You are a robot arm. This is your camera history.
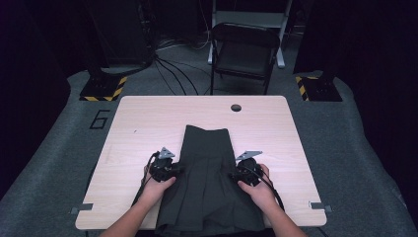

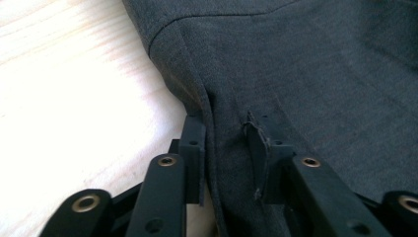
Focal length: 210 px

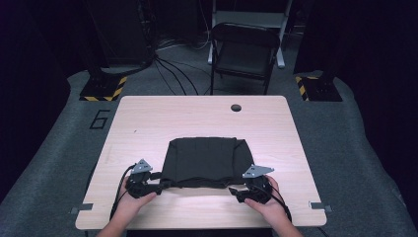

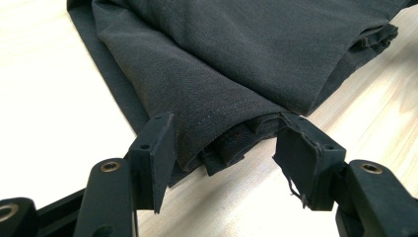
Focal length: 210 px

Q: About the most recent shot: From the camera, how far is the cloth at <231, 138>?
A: Depth: 4.8 inches.
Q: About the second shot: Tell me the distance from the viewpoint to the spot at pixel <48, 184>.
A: Maybe 3.9 inches.
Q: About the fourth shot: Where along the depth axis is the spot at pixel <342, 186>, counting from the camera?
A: Roughly 2.6 inches.
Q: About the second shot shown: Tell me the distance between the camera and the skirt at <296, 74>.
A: 5.8 inches from the camera.
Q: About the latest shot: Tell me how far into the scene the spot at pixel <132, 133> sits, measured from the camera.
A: Somewhere near 5.7 inches.
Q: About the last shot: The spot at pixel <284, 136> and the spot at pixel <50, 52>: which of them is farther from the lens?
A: The spot at pixel <50, 52> sits farther back.
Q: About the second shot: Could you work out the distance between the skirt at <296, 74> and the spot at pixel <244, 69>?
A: It comes to 1.4 inches.
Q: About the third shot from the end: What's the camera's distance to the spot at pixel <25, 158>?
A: Roughly 4.0 inches from the viewpoint.
